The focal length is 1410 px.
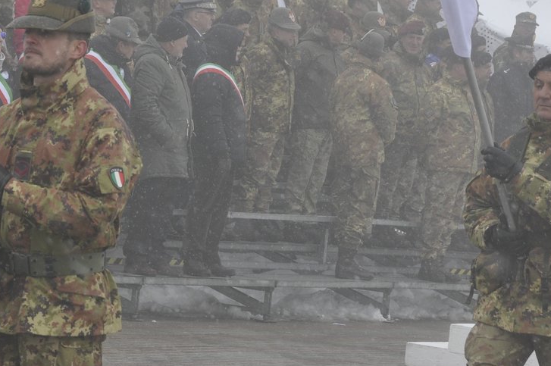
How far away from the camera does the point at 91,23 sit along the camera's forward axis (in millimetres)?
5041

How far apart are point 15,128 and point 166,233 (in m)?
7.85

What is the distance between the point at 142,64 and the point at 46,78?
23.9ft

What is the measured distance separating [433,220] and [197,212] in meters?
3.56

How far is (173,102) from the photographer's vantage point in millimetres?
12283

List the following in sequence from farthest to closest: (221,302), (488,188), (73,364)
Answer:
1. (221,302)
2. (488,188)
3. (73,364)

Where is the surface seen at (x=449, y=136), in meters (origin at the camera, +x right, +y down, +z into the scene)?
(1.90, -0.51, 15.48)

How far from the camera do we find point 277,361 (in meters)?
11.2

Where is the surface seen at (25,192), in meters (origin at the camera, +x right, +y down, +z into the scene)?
(-0.84, 0.03, 4.74)

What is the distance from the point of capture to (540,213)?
606cm

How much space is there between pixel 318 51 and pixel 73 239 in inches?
379

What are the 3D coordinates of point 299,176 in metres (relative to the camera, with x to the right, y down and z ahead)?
(0.24, -0.06, 14.19)

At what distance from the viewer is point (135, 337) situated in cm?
1142

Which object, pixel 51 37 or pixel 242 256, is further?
pixel 242 256

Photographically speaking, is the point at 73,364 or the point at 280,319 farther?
the point at 280,319

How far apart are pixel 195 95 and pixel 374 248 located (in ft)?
11.1

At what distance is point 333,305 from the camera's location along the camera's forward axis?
1422cm

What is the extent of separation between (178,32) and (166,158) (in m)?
1.14

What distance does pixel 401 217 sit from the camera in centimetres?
1580

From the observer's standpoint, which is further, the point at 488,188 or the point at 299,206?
the point at 299,206

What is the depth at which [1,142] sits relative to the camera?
5.10m

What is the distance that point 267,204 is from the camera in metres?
14.0

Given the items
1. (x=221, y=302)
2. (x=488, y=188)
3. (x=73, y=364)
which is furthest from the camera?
(x=221, y=302)
